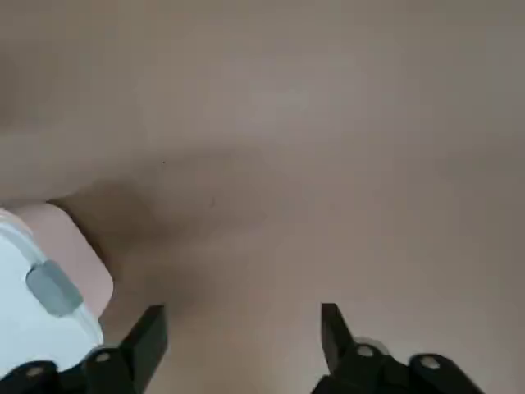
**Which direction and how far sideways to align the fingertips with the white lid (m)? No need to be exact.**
0.26 m to the left.

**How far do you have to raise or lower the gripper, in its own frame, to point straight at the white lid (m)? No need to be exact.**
0.13 m down.

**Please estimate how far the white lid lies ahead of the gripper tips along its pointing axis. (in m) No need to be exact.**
Around 0.20 m.

